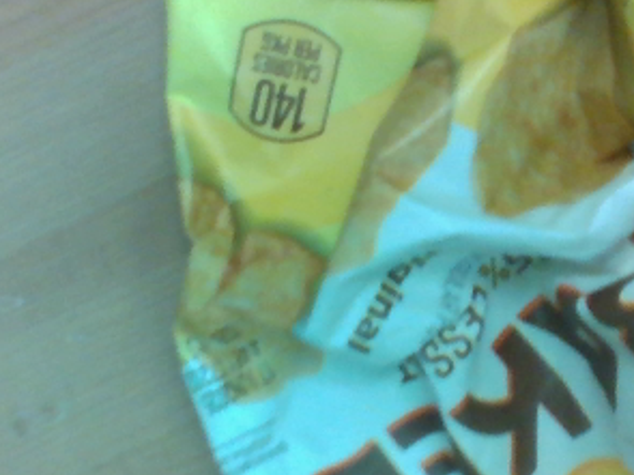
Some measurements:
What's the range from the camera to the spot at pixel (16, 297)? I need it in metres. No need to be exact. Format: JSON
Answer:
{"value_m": 0.23}
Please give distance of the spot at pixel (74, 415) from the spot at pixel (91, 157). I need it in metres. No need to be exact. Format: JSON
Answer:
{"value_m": 0.05}
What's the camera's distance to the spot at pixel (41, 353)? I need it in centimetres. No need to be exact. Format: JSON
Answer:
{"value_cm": 23}
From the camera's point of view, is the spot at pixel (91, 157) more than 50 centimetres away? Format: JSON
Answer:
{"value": false}
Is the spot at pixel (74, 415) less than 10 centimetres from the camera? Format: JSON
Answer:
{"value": false}
